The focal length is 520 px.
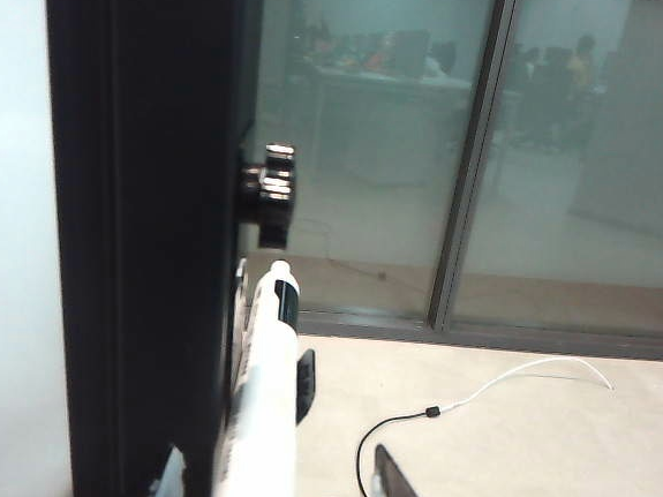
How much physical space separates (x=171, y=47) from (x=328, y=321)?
1.69 m

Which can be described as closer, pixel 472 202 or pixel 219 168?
pixel 219 168

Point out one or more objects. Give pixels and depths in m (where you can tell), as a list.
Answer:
- marker pen [265, 401]: 0.114 m
- glass wall [575, 147]
- thin cable [414, 416]
- black knob [266, 191]: 0.102 m

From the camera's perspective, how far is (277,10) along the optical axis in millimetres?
1385

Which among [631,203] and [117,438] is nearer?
[117,438]

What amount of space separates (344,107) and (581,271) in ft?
3.14

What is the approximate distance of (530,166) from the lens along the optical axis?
5.211 feet

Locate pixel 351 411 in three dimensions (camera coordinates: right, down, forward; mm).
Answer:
(55, 454, 1465)

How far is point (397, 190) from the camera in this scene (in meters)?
1.61

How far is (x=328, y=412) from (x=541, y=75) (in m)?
1.11

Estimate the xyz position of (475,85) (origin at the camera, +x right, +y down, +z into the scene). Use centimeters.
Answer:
(40.9, -46.2, 149.7)

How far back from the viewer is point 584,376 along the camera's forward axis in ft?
5.82

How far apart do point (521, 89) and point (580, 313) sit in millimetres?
810

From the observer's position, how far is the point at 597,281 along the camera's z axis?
1.77m

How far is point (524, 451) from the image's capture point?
55.49 inches

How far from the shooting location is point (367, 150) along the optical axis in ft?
5.10

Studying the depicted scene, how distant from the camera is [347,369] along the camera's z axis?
1.64m

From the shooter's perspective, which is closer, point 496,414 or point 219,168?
point 219,168
